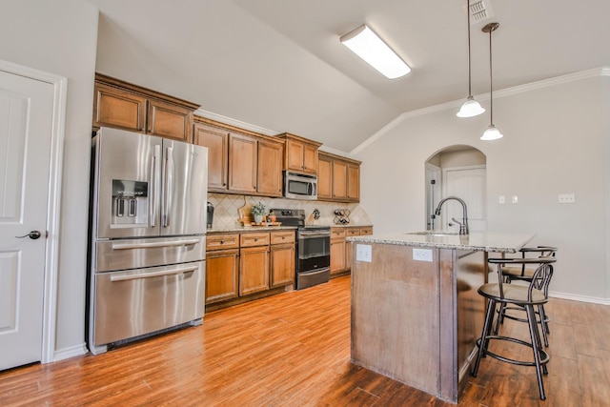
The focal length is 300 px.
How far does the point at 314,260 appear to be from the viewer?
4539 millimetres

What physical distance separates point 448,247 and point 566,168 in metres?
3.61

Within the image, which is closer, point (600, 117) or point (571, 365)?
point (571, 365)

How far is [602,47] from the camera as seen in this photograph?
3443 mm

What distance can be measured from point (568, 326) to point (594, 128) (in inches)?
104

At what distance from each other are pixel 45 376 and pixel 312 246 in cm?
315

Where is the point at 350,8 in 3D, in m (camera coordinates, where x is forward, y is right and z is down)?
(2.80, 0.42, -1.82)

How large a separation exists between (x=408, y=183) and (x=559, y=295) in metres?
2.66

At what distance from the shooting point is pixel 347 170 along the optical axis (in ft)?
19.5

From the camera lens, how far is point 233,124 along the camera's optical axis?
13.9ft

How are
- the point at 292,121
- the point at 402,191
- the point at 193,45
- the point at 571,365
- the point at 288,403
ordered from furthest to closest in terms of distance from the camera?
the point at 402,191
the point at 292,121
the point at 193,45
the point at 571,365
the point at 288,403

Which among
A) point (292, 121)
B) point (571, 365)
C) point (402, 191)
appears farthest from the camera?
point (402, 191)

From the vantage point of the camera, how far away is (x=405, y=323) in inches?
77.1

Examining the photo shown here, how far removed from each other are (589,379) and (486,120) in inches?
149

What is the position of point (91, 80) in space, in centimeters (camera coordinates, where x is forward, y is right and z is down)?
(239, -170, -97)

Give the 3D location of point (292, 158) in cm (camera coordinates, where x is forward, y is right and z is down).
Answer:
(473, -20, -70)

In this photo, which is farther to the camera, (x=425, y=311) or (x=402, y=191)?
(x=402, y=191)

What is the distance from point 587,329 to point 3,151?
5116 millimetres

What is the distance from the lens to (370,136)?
5961 mm

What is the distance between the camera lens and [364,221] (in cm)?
614

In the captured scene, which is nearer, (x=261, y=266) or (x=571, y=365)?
(x=571, y=365)

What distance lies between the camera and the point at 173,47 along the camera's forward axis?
9.72 feet

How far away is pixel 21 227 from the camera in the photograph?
2109 millimetres
